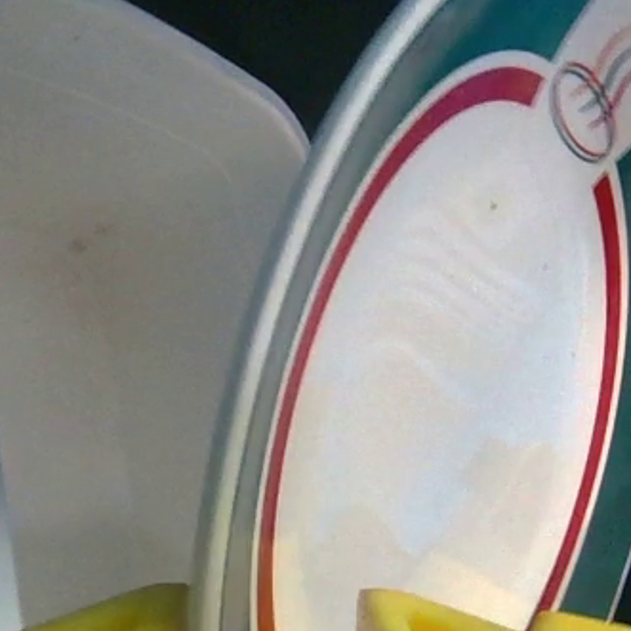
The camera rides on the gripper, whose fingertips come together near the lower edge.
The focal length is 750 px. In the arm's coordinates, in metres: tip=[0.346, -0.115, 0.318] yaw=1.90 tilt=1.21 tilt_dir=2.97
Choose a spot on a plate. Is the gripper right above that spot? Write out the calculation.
Plate: at (443, 418)
Going straight down, the gripper lands: left of the image
Error right in the image ≈ 0.044 m
Error up in the image ≈ 0.042 m
Image right, in the arm's axes = (cos(yaw), sin(yaw)) = (cos(1.90), sin(1.90)) = (-0.323, 0.946)
Image up, in the arm's axes = (-sin(yaw), cos(yaw)) = (-0.946, -0.323)
Move = error right × image right + error up × image up = 0.044 × (-0.323, 0.946) + 0.042 × (-0.946, -0.323) = (-0.054, 0.028) m
Target = tip + move = (0.346, -0.115) + (-0.054, 0.028) = (0.292, -0.087) m
Length of the move = √((-0.054)² + 0.028²) = 0.061 m
Lined up (within 0.02 m)? 0.061 ≥ 0.02, so no
